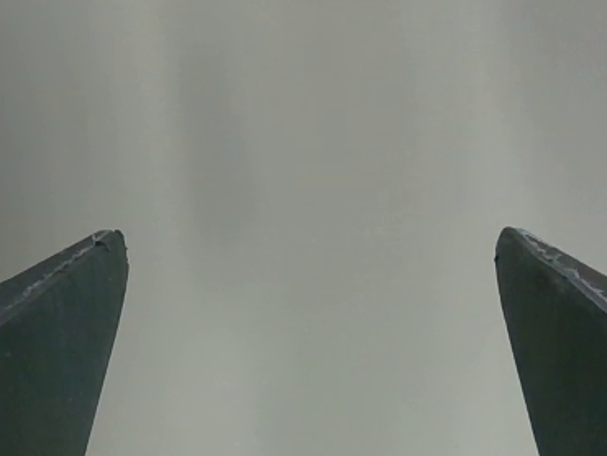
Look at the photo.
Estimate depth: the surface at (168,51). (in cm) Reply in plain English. The picture puts the surface at (168,51) at a depth of 32.1 cm.
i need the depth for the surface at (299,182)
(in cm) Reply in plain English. Seen from the camera, the surface at (299,182) lies at a depth of 34.8 cm.
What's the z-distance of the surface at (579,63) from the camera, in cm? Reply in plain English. The estimated depth of the surface at (579,63) from the camera is 41.9 cm.
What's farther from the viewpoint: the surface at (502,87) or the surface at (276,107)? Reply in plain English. Between the surface at (502,87) and the surface at (276,107), the greater distance from the camera belongs to the surface at (502,87).
